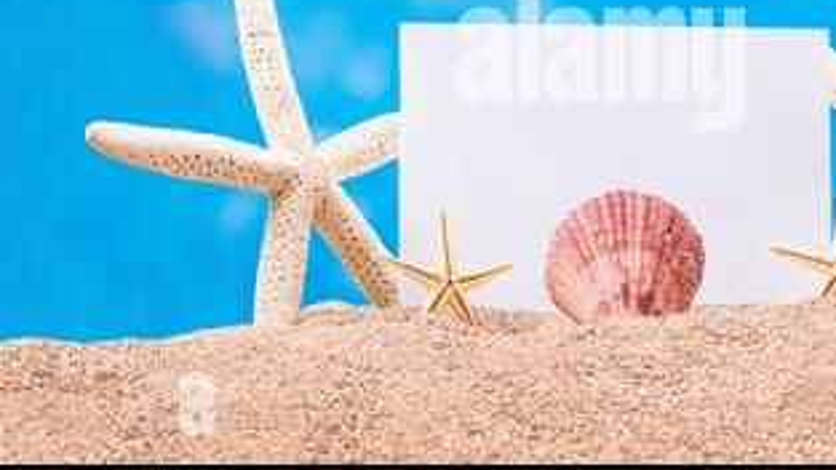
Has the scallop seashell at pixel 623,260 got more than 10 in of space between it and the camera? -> Yes
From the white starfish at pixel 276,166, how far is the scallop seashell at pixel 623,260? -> About 12.7 cm apart.
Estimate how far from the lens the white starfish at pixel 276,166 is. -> 65.5 cm.
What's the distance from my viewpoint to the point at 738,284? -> It's about 66.9 cm away.
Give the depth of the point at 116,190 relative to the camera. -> It's roughly 58.4 cm from the lens.
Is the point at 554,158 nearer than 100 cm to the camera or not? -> Yes
